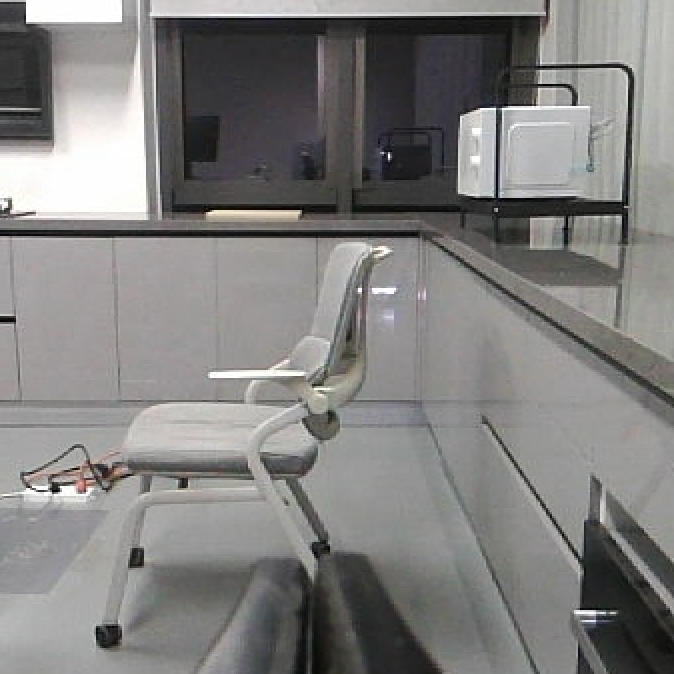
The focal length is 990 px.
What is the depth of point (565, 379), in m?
1.58
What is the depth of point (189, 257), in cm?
389.3
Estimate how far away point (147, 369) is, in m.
4.01
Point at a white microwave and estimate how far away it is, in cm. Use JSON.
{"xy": [537, 139], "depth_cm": 271.0}
